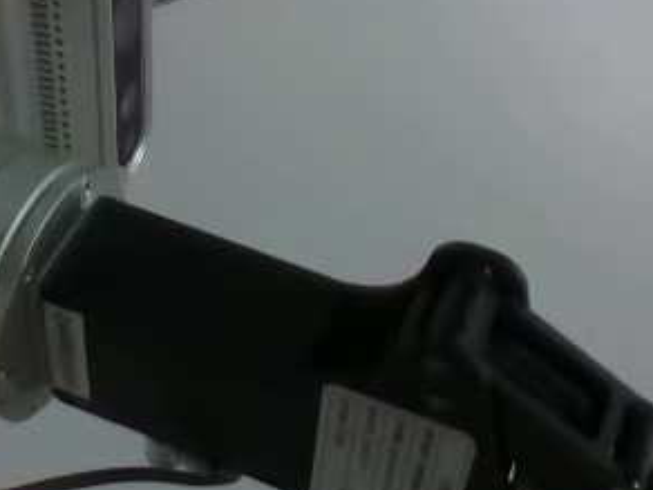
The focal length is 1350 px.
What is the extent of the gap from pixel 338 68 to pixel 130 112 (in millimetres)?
331

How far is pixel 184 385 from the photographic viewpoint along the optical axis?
1.173 ft

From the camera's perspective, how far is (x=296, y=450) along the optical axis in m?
0.355

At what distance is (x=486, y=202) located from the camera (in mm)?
854

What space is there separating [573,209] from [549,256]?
34 millimetres

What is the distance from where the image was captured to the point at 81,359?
0.370 metres

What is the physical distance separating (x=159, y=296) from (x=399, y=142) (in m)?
0.480

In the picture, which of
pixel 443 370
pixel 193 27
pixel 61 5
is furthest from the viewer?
pixel 193 27

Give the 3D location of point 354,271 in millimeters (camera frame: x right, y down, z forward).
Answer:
(17, 16, 829)

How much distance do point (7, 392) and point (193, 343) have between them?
59mm

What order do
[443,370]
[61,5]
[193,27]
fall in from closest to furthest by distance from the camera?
[443,370]
[61,5]
[193,27]

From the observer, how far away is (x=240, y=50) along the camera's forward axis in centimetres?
77.1

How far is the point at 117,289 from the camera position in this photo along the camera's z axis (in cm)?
35.8

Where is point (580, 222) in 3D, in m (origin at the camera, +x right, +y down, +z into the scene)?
(0.164, -0.014, 0.882)

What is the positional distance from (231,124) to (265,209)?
0.056 meters

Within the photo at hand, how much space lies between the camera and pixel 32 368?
373mm

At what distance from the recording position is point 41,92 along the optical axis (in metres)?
0.451

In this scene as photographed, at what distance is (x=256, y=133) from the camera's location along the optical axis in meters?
0.785

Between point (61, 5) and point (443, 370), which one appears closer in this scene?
point (443, 370)

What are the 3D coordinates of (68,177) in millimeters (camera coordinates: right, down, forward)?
(-70, -18, 363)

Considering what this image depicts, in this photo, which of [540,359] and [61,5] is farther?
[61,5]

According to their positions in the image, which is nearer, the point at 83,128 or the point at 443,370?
the point at 443,370

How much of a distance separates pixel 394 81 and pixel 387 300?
1.586 feet
